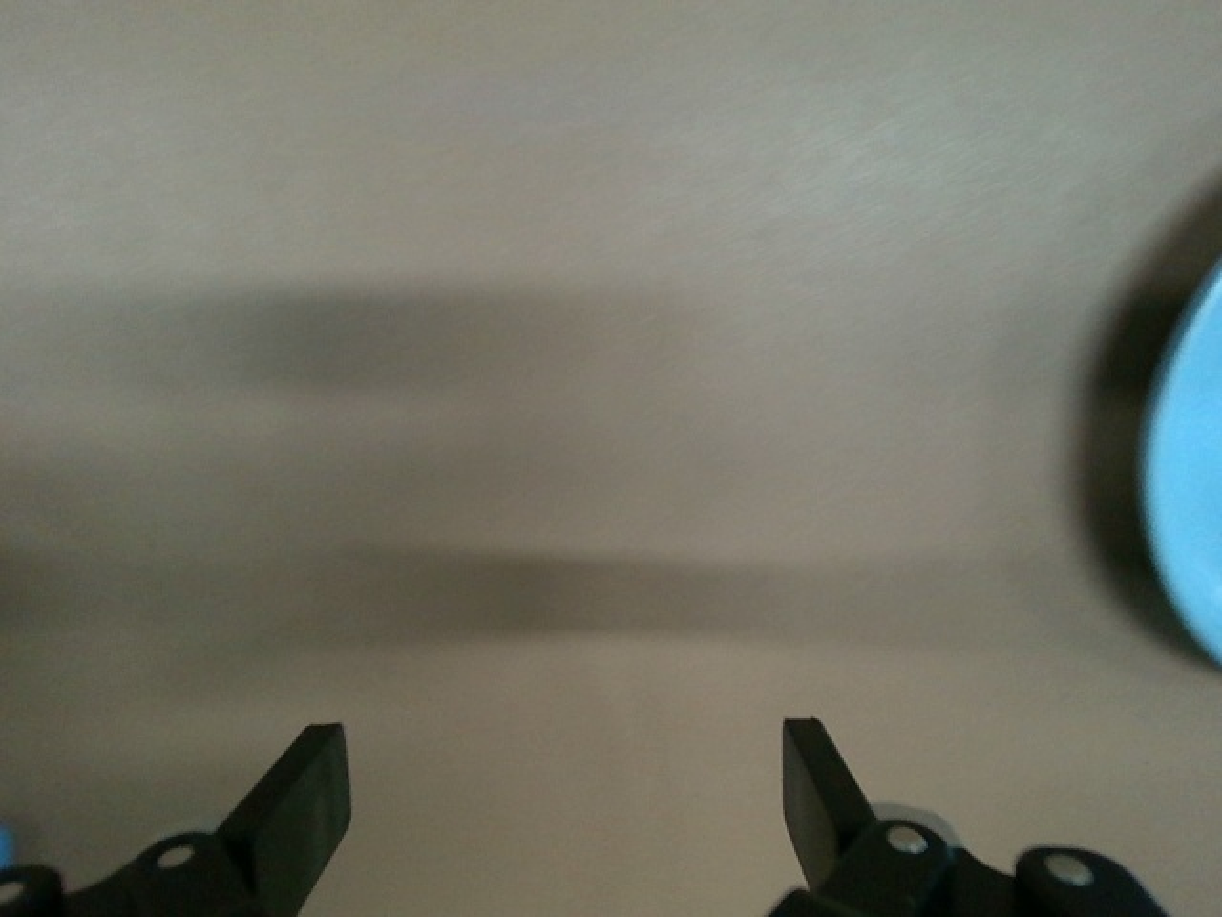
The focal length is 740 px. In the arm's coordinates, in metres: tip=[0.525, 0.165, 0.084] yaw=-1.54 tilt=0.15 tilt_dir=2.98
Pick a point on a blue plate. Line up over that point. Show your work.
Blue plate: pixel (1180, 463)
Going straight down, the gripper lands at: (587, 570)
Error right in the picture: about 0.183 m
Error up in the picture: about 0.039 m
Picture right, in the arm's axes = (cos(yaw), sin(yaw)) = (cos(-1.54), sin(-1.54)) = (0.031, -1.000)
Picture up, in the arm's axes = (-sin(yaw), cos(yaw)) = (1.000, 0.031)
Move = error right * picture right + error up * picture up = 0.183 * (0.031, -1.000) + 0.039 * (1.000, 0.031) = (0.045, -0.182) m
New position = tip + move = (0.525, 0.165) + (0.045, -0.182) = (0.570, -0.017) m
Distance to move = sqrt(0.045^2 + (-0.182)^2) = 0.187 m
Lined up to begin with (within 0.02 m)? 0.187 >= 0.02, so no
